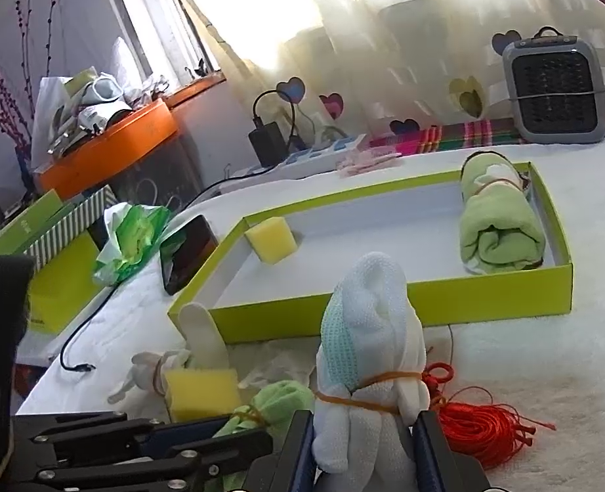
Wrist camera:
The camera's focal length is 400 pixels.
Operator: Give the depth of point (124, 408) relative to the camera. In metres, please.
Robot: roughly 0.278 m
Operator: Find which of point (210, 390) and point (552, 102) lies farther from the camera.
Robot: point (552, 102)
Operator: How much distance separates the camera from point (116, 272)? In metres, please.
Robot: roughly 0.517 m
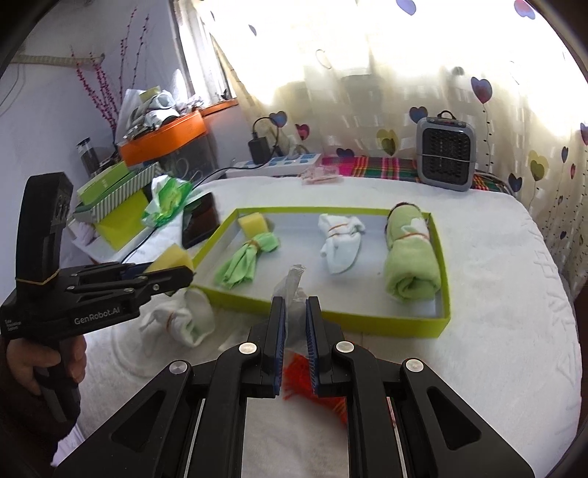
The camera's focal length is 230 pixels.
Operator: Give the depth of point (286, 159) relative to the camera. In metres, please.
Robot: roughly 0.548 m
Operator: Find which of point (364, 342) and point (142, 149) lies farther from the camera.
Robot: point (142, 149)
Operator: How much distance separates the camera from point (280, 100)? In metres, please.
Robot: roughly 0.479 m
